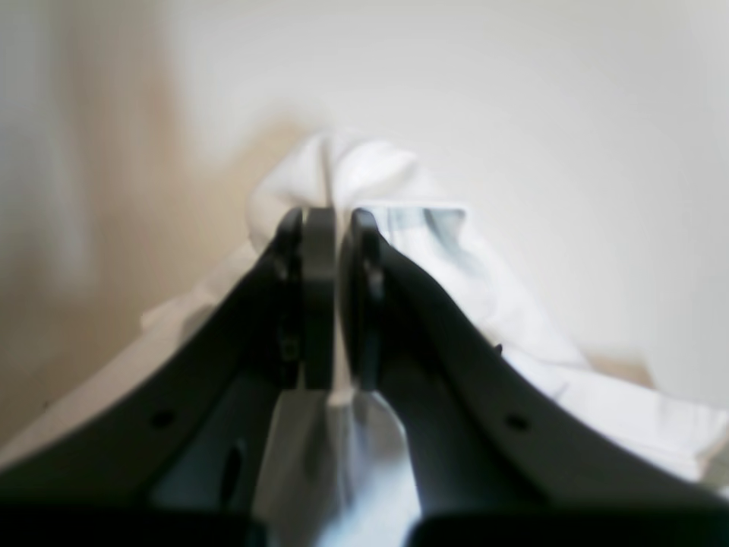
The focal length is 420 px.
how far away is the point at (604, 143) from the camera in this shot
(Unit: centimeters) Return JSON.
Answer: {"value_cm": 19.4}
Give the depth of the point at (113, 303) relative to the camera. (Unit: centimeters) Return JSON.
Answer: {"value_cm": 17.6}
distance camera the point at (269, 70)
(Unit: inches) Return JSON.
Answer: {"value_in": 7.6}
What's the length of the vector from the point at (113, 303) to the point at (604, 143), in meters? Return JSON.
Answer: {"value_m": 0.230}
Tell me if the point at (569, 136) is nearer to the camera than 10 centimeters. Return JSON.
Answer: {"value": false}
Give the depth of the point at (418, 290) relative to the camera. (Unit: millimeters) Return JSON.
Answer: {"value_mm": 86}
